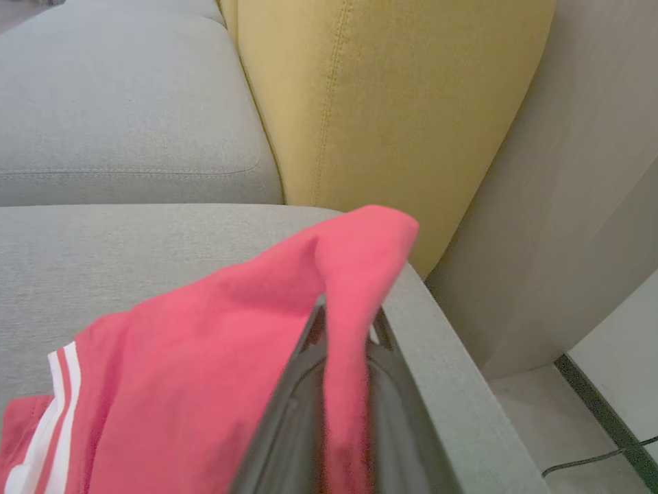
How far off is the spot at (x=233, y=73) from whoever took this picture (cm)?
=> About 81.1 cm
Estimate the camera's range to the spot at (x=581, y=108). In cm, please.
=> About 40.7 cm
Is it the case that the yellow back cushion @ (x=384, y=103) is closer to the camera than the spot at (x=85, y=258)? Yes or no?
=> No
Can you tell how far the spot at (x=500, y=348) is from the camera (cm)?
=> About 59.9 cm
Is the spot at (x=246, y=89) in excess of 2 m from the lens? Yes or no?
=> No
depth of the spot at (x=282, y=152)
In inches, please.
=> About 22.0 in
